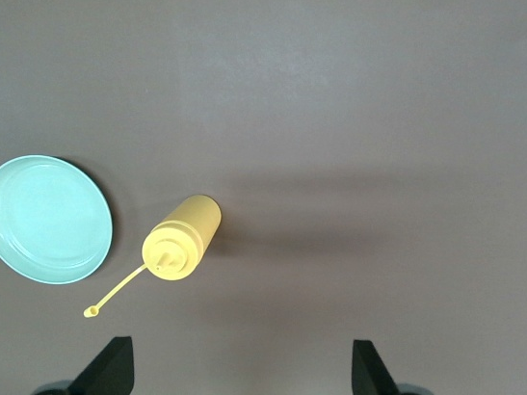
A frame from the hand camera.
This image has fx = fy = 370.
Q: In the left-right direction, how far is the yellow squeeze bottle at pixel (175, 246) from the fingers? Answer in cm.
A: Left 8.6 centimetres
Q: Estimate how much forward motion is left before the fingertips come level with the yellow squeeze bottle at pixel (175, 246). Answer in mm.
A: 227 millimetres
